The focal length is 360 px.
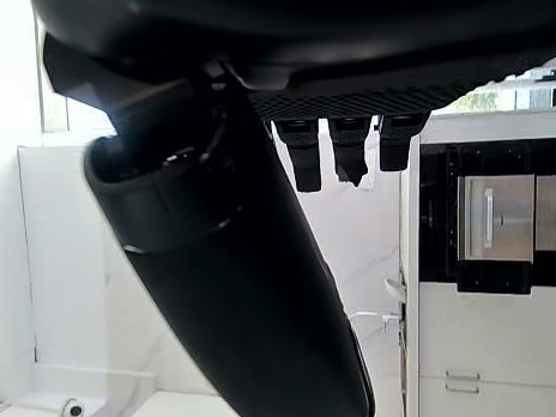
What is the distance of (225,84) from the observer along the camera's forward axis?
6.2cm

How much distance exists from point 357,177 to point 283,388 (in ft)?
0.42

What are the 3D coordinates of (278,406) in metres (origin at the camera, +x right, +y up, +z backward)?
(0.000, -0.046, -0.084)

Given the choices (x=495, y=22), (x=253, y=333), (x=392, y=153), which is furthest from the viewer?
(x=392, y=153)

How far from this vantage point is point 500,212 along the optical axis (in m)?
1.18

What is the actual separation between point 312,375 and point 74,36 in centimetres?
7.7

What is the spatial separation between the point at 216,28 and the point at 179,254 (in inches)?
1.48

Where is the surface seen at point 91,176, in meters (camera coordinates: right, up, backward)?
(-0.031, 0.005, -0.062)

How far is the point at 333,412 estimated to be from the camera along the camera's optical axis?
3.45 inches

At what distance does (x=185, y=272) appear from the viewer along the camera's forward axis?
6.7 cm

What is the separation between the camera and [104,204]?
64 mm

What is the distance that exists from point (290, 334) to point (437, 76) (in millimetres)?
57

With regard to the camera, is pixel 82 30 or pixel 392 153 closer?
pixel 82 30

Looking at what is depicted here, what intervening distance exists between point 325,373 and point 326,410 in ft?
0.04

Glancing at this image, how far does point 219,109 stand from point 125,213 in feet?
0.08

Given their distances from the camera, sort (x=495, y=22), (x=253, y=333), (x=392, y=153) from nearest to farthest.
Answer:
(x=495, y=22) → (x=253, y=333) → (x=392, y=153)

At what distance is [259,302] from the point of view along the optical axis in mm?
71

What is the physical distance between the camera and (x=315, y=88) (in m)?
0.07

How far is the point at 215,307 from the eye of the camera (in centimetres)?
7.0

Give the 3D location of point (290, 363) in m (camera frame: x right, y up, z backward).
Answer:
(0.003, -0.034, -0.078)

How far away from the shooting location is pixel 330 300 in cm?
8.1

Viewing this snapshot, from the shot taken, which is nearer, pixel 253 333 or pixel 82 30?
pixel 82 30
